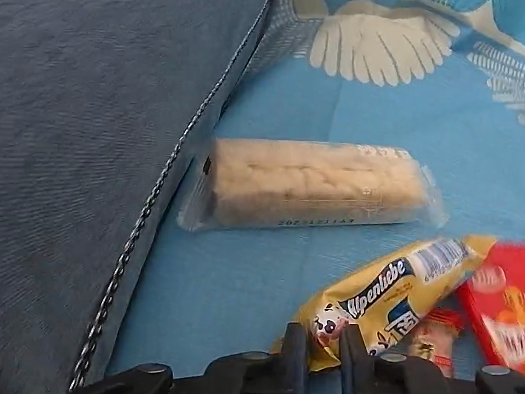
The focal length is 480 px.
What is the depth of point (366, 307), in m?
0.165
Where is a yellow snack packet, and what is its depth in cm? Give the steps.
Position in the image: (390, 294)
Edge pixels: (377, 259), (415, 325)
Size in pixels = √((415 - 377)² + (325 - 259)²) = 76 px
Real size ≈ 2.9 cm
Distance from the camera = focal length × real size / size in pixels = 480 × 2.9 / 76 = 18.3 cm
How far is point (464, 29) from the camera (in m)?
0.417
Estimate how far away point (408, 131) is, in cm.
32.5
